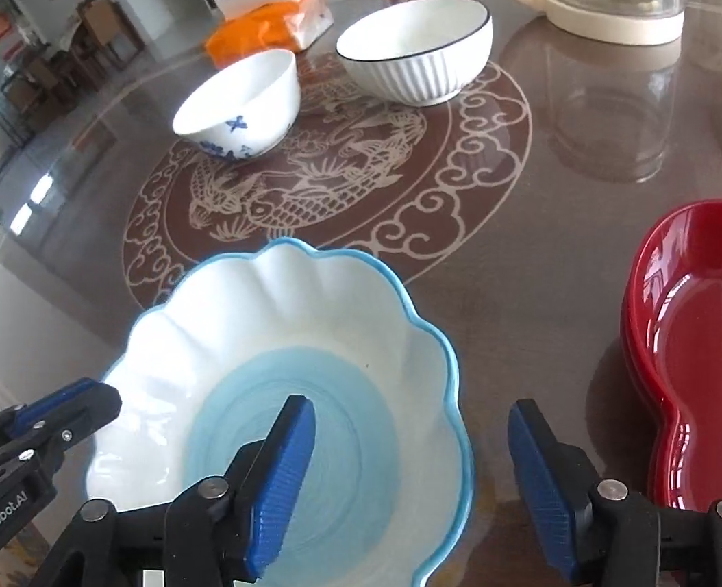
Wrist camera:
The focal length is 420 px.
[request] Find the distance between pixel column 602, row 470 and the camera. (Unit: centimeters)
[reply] 13.5
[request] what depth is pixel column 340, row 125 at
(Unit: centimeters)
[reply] 31.3
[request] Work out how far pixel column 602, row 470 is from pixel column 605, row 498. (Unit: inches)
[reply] 3.4
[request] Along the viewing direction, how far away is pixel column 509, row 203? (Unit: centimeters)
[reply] 21.8
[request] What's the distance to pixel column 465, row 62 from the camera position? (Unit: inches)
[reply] 9.3
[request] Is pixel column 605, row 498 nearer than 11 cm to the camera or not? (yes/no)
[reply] yes
